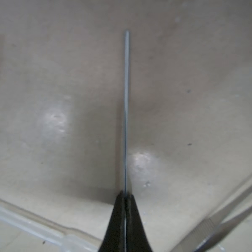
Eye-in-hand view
Work out how far the long thin metal spoon seen at (126, 98) is from the camera's viewpoint.
(A) 11.9 cm
(B) 7.0 cm
Answer: (B) 7.0 cm
The long thin metal spoon seen at (126, 98) to the spot at pixel (11, 230), how far?
(A) 23.7 cm
(B) 98.3 cm
(C) 11.6 cm
(D) 48.2 cm
Answer: (C) 11.6 cm
Along the viewing direction, how far away is the spot at pixel (95, 124)?
(A) 3.4 cm
(B) 16.3 cm
(C) 7.5 cm
Answer: (C) 7.5 cm
Would the spot at pixel (11, 230) be farther from the viewpoint than the spot at pixel (105, 108)?
(A) No
(B) Yes
Answer: (B) Yes
Need depth of the spot at pixel (22, 222) from the camera.
(A) 17.4 cm
(B) 5.4 cm
(C) 31.3 cm
(D) 9.7 cm
Answer: (D) 9.7 cm
If you measured straight from the spot at pixel (95, 124) to the spot at pixel (22, 152) with a ruler, what would you get?
(A) 8.8 cm
(B) 4.2 cm
(C) 2.9 cm
(D) 6.1 cm
Answer: (B) 4.2 cm
